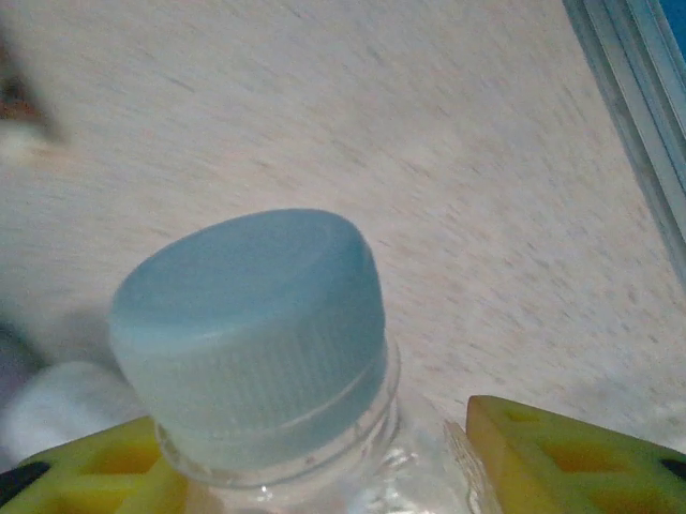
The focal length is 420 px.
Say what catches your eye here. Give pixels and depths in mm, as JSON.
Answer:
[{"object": "pale cap", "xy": [253, 321], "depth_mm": 48}]

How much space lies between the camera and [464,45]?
0.257 metres

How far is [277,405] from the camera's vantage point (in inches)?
1.97

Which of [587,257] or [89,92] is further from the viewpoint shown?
[89,92]

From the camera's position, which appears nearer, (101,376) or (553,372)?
(553,372)

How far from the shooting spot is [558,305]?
0.252 metres

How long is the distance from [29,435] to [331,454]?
0.288 m

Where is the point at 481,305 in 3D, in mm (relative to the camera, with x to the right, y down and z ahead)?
(85, 28, 260)

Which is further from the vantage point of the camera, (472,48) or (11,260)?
(11,260)

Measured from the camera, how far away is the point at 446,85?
0.853 ft

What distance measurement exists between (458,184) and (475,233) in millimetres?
32

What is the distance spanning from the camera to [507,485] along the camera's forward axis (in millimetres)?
74

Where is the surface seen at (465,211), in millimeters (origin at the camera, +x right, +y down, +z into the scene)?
(75, -31, 260)

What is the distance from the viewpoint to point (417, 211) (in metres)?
0.266

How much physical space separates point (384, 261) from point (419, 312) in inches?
1.54

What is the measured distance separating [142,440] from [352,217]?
21.5 cm

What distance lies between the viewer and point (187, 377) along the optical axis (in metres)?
0.048

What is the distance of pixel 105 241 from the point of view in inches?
12.18
